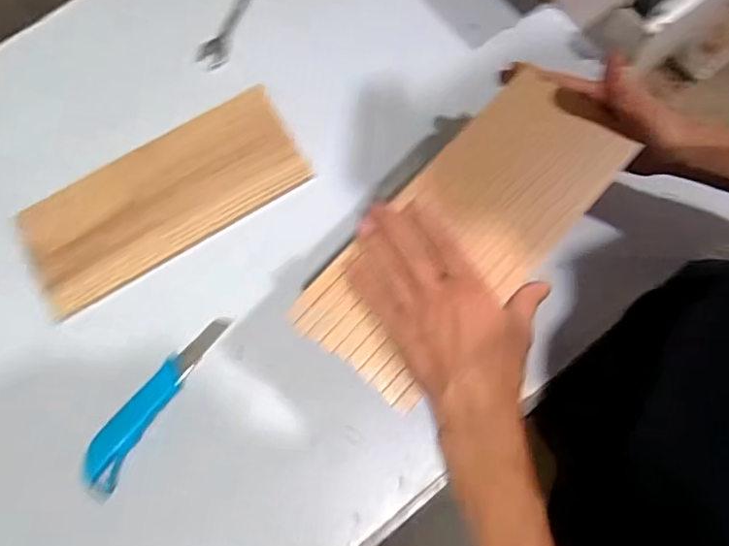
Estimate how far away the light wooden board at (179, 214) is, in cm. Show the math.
Opposite edges: (32, 273), (286, 128)
Real size ≈ 31.2 cm
Apparent size = √((286 - 32)² + (273 - 128)²) = 292 px
Focal length ≈ 550 px
Distance = focal length × real size / apparent size = 550 × 31.2 / 292 = 58.8 cm
